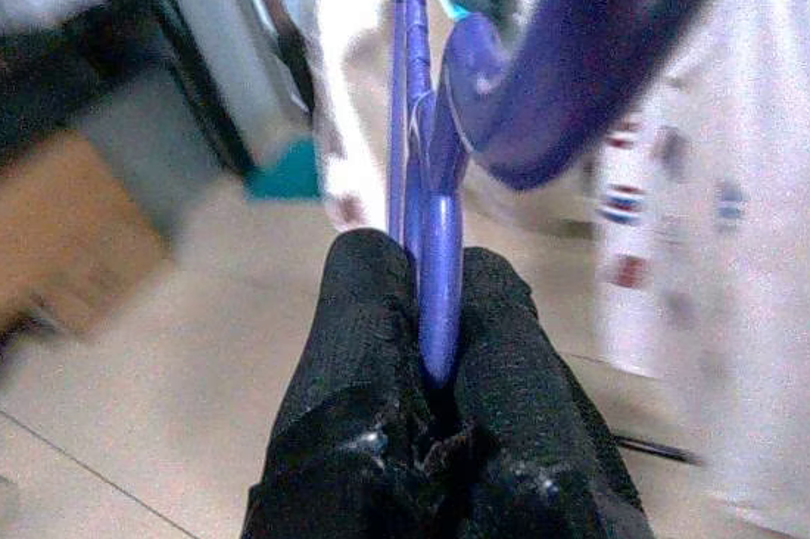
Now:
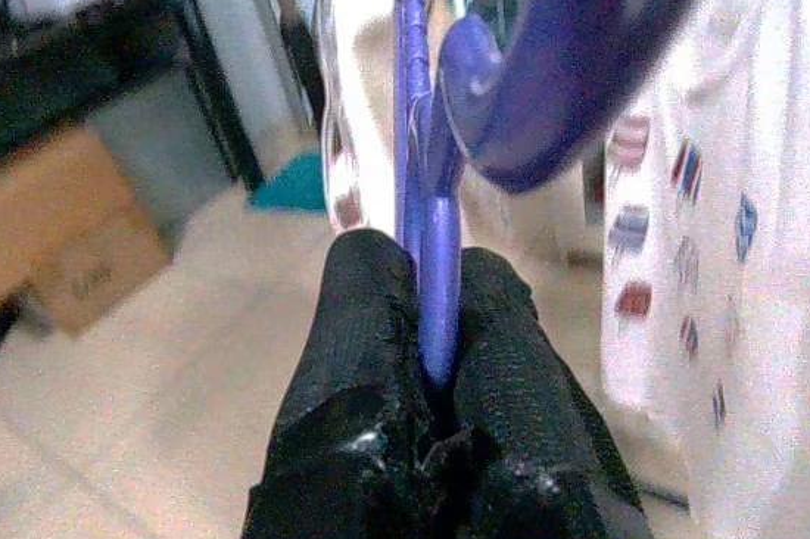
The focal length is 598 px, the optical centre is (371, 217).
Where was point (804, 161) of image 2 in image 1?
[781, 150]
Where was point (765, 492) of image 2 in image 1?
[759, 453]
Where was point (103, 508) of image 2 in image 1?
[129, 506]
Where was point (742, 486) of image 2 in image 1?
[739, 449]
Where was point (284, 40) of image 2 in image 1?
[275, 50]
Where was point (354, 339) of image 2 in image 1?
on the gripper
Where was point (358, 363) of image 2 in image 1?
on the gripper
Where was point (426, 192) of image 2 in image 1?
on the gripper
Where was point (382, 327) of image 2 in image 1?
on the gripper
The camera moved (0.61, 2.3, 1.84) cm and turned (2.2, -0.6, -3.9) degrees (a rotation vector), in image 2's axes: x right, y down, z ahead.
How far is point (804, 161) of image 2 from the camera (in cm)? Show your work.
Same point in image 1: (781, 150)
Lens distortion: small
Without the rotation = (781, 150) rotated by (-2.2, 0.6, 3.9) degrees = (792, 201)
Parallax in y = 201 - 161 = 40 px
Pixels from centre = 201 - 217 = -16 px
Depth = (focal length * move down - pixels from centre * move ahead) / parallax = (598 * 2.3 - (-16) * 1.84) / 40 = (1375.4 - (-29.44)) / 40 = 1404.84 / 40 = 35.1 cm
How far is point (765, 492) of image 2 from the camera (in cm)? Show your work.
Same point in image 1: (759, 453)
Lens distortion: small
Without the rotation = (759, 453) rotated by (-2.2, 0.6, 3.9) degrees = (756, 509)
Parallax in y = 509 - 492 = 17 px
Pixels from centre = 509 - 217 = 292 px
Depth = (focal length * move down - pixels from centre * move ahead) / parallax = (598 * 2.3 - 292 * 1.84) / 17 = (1375.4 - 537.28) / 17 = 838.12 / 17 = 49.3 cm
